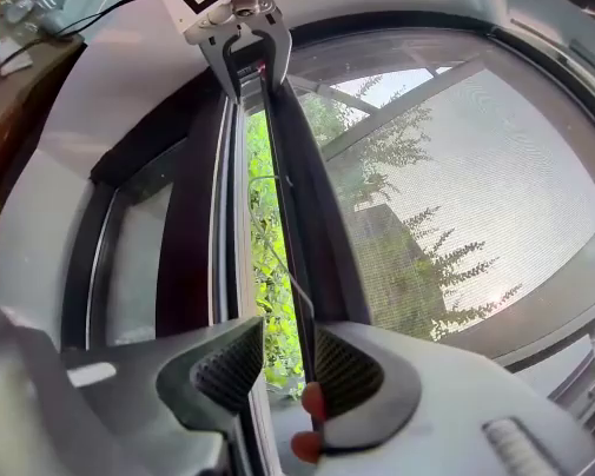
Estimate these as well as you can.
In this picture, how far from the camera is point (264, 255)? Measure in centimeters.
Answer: 53.2
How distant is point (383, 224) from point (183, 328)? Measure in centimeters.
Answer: 43.5
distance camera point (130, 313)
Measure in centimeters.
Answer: 42.4
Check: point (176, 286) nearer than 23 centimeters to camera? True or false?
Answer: True
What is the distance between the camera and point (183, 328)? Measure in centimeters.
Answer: 12.6
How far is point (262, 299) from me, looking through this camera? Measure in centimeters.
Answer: 45.8
